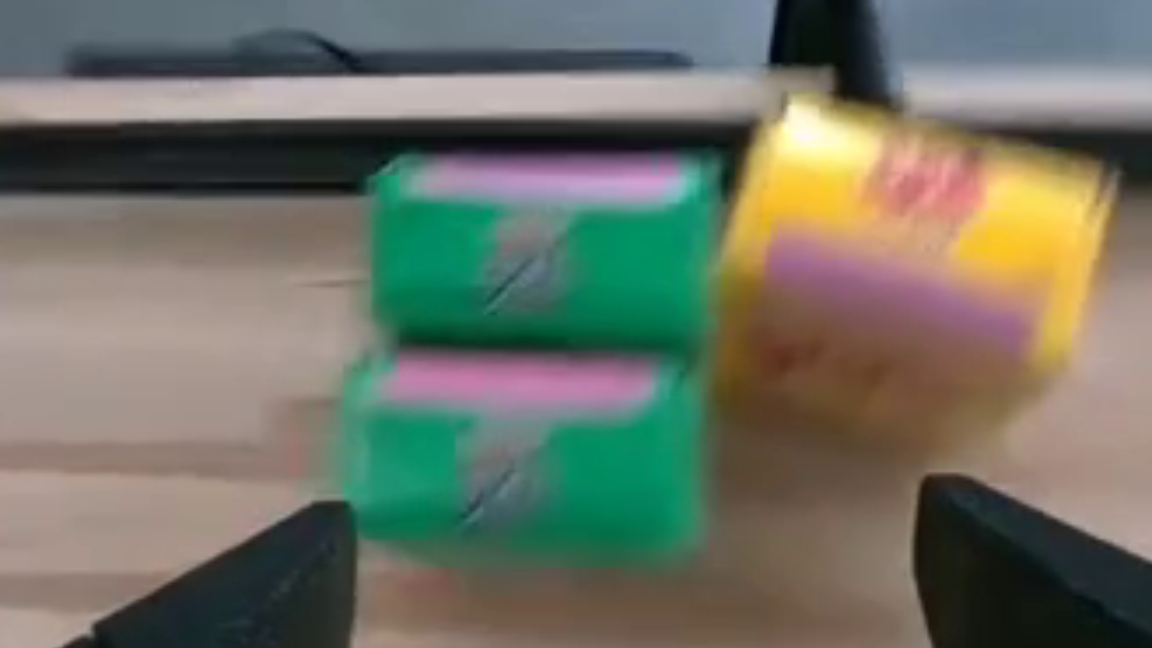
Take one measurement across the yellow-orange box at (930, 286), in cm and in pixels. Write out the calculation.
Real size ≈ 7.2 cm
Edge pixels: (724, 237), (1082, 323)
Size in the image = √((1082 - 724)² + (323 - 237)²) = 368 px
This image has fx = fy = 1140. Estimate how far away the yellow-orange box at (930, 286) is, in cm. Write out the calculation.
Depth = focal length · real size / size in the image = 1140 · 7.2 / 368 = 22.3 cm
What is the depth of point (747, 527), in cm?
34.3
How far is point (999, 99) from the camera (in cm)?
35.3
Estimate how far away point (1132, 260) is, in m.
0.35
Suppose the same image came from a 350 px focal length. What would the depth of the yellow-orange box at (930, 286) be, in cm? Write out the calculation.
Depth = focal length · real size / size in the image = 350 · 7.2 / 368 = 6.8 cm
